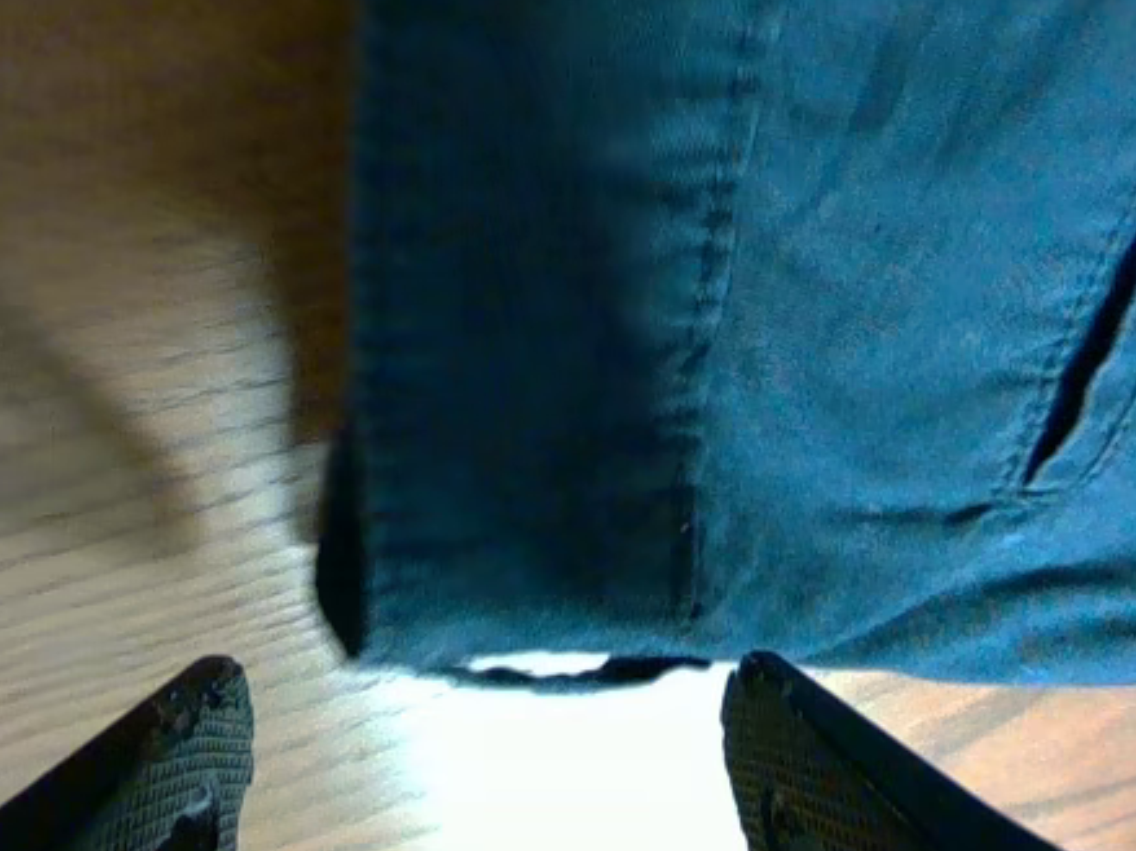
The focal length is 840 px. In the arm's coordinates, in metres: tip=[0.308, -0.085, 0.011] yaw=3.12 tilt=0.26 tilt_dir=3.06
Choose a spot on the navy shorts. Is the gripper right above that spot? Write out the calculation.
Navy shorts: at (824, 322)
Where the gripper would land: (437, 560)
Error right in the image ~ 0.043 m
Error up in the image ~ 0.037 m
Image right, in the arm's axes = (cos(yaw), sin(yaw)) = (cos(3.12), sin(3.12)) = (-1.000, 0.022)
Image up, in the arm's axes = (-sin(yaw), cos(yaw)) = (-0.022, -1.000)
Move = error right * image right + error up * image up = 0.043 * (-1.000, 0.022) + 0.037 * (-0.022, -1.000) = (-0.044, -0.036) m
New position = tip + move = (0.308, -0.085) + (-0.044, -0.036) = (0.264, -0.121) m
Distance to move = sqrt((-0.044)**2 + (-0.036)**2) = 0.057 m
Lined up (within 0.02 m)? 0.057 >= 0.02, so no
